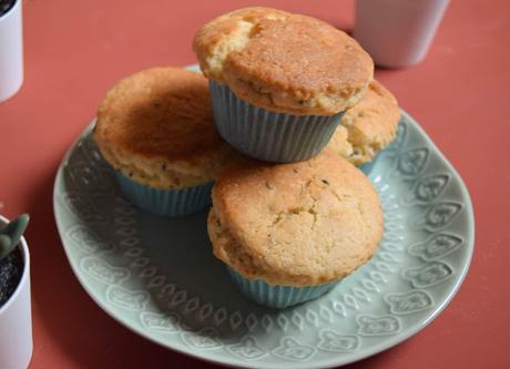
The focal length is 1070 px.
depth from camera for the fluted cupcake liner at (269, 129)
Answer:
457 mm.
Distance of the muffin at (279, 81) from camera < 600 mm? Answer yes or no.
Answer:
Yes.
Estimate, in the real 3D scene, the distance from the muffin at (279, 81) to the fluted cupcake liner at (269, 129).
Answer:
29 mm.
Point (68, 37) vs point (259, 170): how much deeper into the scene is the first?
Answer:
135 mm.
